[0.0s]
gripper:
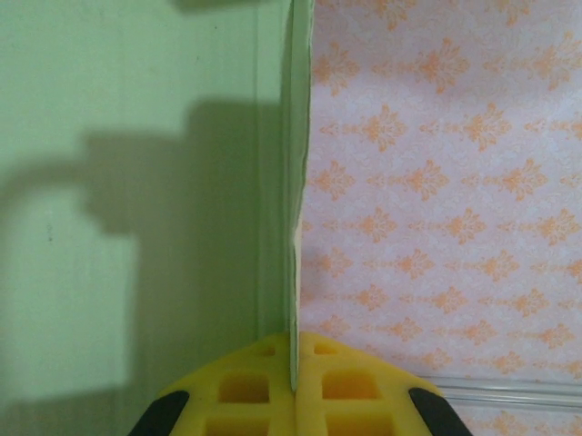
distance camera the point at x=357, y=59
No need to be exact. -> 41 cm
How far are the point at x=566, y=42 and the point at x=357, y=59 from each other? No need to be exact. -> 22 cm
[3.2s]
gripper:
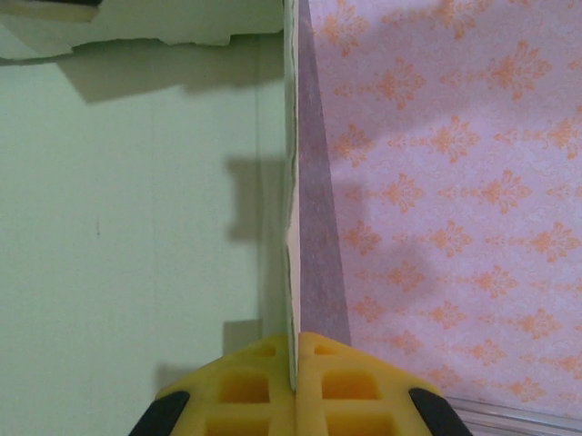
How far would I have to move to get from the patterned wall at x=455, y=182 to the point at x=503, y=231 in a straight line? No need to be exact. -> 9 cm
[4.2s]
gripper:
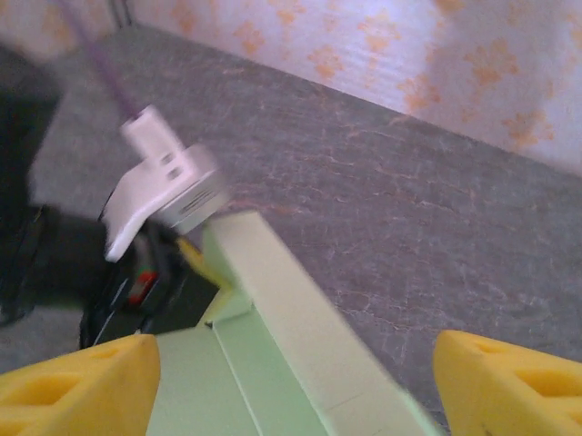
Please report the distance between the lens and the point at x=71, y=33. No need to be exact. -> 62 cm
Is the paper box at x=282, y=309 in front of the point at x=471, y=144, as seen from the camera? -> yes
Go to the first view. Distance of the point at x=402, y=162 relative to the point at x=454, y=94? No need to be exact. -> 10 cm
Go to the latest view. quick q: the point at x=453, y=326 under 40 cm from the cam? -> yes
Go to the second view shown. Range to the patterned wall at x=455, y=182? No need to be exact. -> 45 cm
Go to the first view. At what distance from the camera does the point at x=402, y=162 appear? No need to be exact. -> 47 cm
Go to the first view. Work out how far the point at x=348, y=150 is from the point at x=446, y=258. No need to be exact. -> 23 cm
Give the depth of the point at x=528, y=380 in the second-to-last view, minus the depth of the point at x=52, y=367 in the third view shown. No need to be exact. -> 50 cm
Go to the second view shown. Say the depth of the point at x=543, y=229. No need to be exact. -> 45 cm
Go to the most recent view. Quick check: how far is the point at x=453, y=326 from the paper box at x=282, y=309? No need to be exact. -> 20 cm
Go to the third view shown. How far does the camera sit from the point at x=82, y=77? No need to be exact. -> 55 cm
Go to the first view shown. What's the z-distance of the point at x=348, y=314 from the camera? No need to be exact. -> 61 cm
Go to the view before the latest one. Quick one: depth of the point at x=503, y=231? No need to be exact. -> 47 cm
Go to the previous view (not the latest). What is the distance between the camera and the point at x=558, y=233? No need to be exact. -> 44 cm
